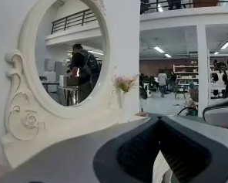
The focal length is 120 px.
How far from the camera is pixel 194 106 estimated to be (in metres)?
2.790

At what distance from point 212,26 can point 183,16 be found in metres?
0.805

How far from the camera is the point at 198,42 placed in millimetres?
2085

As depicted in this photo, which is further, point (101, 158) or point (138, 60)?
point (138, 60)

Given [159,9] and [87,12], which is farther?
[159,9]

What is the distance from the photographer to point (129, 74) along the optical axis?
1084 mm

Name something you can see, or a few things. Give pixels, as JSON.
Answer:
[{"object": "mirror", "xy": [67, 65]}]

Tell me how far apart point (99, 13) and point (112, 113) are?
2.239ft

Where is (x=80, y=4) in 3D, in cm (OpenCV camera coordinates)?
(-22.8, -47.2, 57.5)

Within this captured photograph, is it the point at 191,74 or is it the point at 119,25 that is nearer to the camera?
the point at 119,25

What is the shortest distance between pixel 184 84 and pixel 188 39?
8.491 feet

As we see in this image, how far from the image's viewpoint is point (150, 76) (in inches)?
217.40

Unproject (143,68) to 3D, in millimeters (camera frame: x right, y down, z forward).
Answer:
(1432, -1124, 5606)

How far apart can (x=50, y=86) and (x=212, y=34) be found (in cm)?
414.5

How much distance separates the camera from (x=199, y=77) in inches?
88.28

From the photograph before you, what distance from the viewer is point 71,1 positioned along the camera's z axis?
52.4cm

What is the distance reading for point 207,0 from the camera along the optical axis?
1774 mm

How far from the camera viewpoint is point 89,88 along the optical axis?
0.775 m
